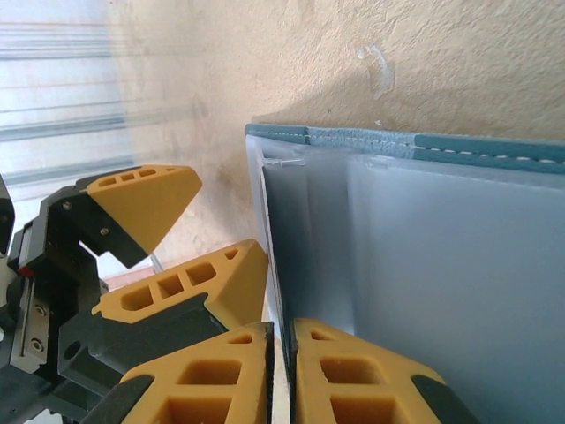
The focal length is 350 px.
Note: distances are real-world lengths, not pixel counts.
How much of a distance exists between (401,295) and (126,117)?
20.99 inches

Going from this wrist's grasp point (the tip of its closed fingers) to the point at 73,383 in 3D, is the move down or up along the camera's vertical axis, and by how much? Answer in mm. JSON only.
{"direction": "down", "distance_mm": 32}

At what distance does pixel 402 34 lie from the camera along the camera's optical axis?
0.08 meters

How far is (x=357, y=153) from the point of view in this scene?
0.10 metres

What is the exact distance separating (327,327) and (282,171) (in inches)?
1.92

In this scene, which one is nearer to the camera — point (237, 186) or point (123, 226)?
point (237, 186)

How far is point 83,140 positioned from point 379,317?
2.063 feet

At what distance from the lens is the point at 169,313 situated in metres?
0.11

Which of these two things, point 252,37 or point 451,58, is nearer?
point 451,58

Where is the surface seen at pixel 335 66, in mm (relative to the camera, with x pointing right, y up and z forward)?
(16, 41, 100)

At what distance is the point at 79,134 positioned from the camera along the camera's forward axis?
1.916 feet

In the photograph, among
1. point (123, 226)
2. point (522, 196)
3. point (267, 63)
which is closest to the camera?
point (522, 196)

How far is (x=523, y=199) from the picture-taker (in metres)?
0.06

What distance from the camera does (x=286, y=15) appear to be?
0.12 meters

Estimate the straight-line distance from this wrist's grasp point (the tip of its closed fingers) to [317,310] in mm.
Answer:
31

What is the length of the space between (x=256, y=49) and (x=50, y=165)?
22.61 inches

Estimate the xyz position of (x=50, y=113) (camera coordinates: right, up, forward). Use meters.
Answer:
(-0.371, 0.156, 0.557)

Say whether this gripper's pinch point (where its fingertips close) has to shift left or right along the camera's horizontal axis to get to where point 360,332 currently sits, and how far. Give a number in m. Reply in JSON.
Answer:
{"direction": "right", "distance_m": 0.024}

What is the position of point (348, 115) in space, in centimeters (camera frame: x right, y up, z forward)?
(2.0, 2.7, 10.0)

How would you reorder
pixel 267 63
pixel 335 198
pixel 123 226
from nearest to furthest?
1. pixel 335 198
2. pixel 267 63
3. pixel 123 226

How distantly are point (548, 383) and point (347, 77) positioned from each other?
0.08m

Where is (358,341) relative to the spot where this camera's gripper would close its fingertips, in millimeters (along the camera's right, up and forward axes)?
(17, 5, -17)

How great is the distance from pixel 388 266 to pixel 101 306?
9.5 cm

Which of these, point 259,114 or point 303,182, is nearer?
point 303,182

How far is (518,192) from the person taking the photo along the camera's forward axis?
61mm

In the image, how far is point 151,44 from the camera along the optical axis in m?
0.28

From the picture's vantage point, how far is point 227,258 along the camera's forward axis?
13.8 centimetres
